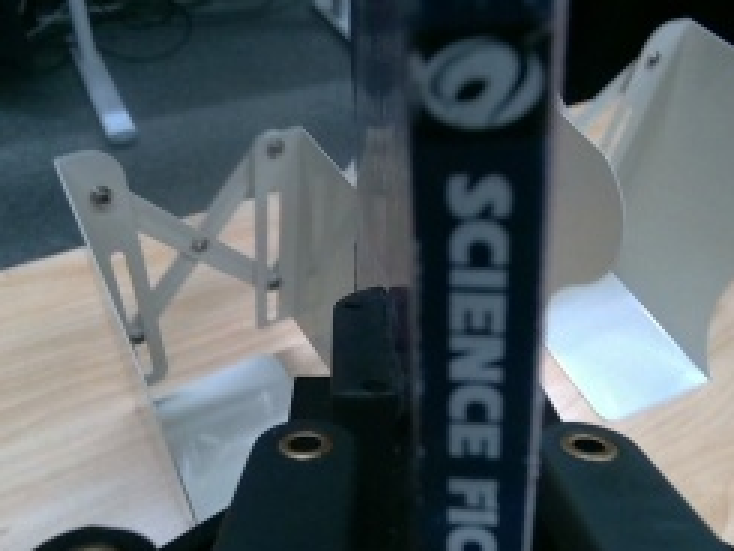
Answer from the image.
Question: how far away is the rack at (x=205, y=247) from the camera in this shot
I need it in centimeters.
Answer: 31.4cm

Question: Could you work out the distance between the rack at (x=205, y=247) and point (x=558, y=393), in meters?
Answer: 0.229m

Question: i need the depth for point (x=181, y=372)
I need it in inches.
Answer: 14.9in

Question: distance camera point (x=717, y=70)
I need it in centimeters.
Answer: 36.3cm

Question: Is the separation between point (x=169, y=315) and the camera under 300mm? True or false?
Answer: False

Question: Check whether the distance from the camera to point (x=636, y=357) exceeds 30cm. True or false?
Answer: True

